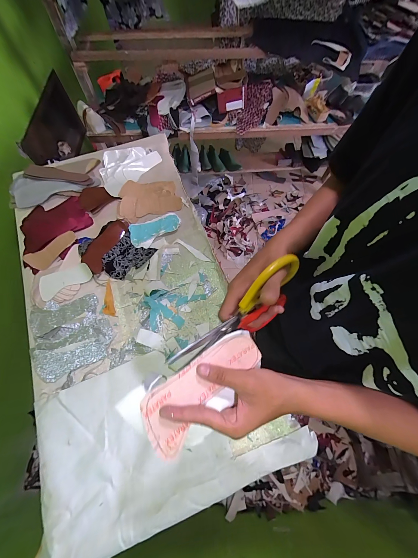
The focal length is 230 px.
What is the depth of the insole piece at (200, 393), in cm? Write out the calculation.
Edges: (248, 332), (148, 439)
Actual size: about 17.6 cm
Size in the image = sqrt((248 - 148)^2 + (439 - 332)^2) = 146 px
Depth = focal length * actual size / size in the image = 230 * 17.6 / 146 = 27.7 cm
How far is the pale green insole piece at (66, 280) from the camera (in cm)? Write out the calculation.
Edges: (39, 292), (88, 267)
Actual size: about 17.1 cm
Size in the image = sqrt((88 - 39)^2 + (292 - 267)^2) = 55 px
Depth = focal length * actual size / size in the image = 230 * 17.1 / 55 = 71.5 cm
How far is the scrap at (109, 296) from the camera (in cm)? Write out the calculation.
Edges: (109, 280), (108, 315)
Actual size: about 10.8 cm
Size in the image = sqrt((109 - 108)^2 + (315 - 280)^2) = 35 px
Depth = focal length * actual size / size in the image = 230 * 10.8 / 35 = 71.0 cm
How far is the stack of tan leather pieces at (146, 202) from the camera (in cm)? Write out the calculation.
Edges: (119, 202), (183, 203)
Actual size: about 22.7 cm
Size in the image = sqrt((183 - 119)^2 + (203 - 202)^2) = 64 px
Depth = focal length * actual size / size in the image = 230 * 22.7 / 64 = 81.6 cm
